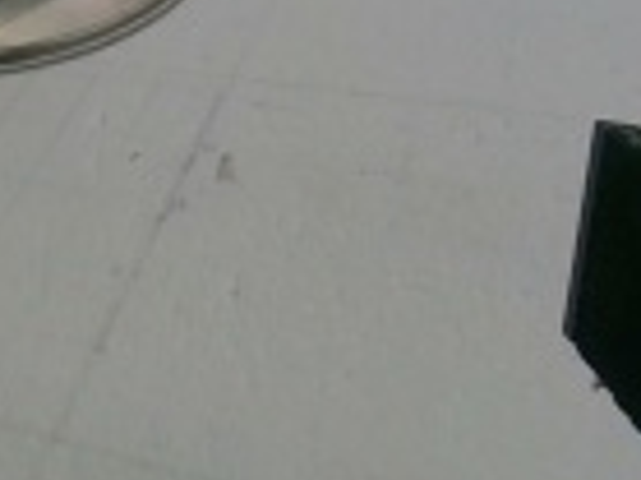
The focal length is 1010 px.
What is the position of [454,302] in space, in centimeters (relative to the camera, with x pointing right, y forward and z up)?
(2.8, 23.1, -1.3)

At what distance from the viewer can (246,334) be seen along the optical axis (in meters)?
0.222

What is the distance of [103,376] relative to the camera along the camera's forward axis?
8.38 inches

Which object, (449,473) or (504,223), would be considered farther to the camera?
(504,223)

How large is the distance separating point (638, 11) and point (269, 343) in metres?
0.164

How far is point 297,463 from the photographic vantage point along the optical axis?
0.200m

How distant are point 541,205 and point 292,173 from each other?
0.195ft

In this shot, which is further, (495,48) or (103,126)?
(495,48)

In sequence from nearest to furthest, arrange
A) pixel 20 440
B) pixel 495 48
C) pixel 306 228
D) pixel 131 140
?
pixel 20 440, pixel 306 228, pixel 131 140, pixel 495 48

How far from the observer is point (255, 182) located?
0.257 metres

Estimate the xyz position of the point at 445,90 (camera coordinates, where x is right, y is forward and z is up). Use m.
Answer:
(0.033, 0.286, 0.041)

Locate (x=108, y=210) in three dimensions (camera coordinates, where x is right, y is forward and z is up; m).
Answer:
(-0.053, 0.249, 0.007)

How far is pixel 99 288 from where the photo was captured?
230 millimetres

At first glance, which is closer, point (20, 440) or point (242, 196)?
point (20, 440)

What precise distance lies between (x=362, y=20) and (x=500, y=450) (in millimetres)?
150

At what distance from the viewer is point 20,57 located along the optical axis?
0.292 meters

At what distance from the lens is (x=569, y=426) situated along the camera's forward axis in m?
0.209

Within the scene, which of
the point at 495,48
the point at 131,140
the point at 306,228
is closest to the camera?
the point at 306,228

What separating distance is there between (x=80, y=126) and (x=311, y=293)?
0.286 ft

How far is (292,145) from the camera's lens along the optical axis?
0.268 m

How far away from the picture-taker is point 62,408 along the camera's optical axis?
0.207 metres

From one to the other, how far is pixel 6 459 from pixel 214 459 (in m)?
0.041

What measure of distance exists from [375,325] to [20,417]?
78mm
